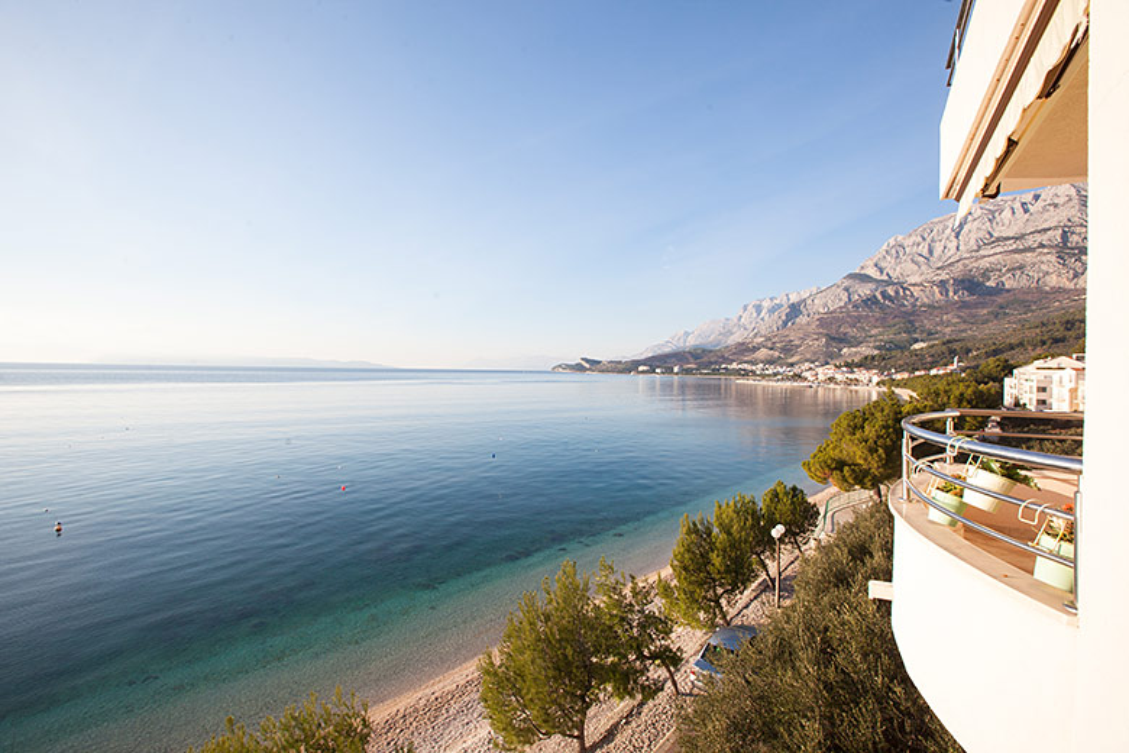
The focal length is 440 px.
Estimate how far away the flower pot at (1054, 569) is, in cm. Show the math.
Edges: (1042, 532), (1070, 592)
Physical size ≈ 27.8 cm
Size in pixels = √((1070 − 1042)² + (592 − 532)²) = 66 px
Distance = focal length × physical size ÷ size in pixels = 440 × 27.8 ÷ 66 = 185.3 cm
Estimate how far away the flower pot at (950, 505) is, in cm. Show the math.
Edges: (929, 494), (965, 507)
Physical size ≈ 24.1 cm
Size in pixels = √((965 − 929)² + (507 − 494)²) = 38 px
Distance = focal length × physical size ÷ size in pixels = 440 × 24.1 ÷ 38 = 279.1 cm
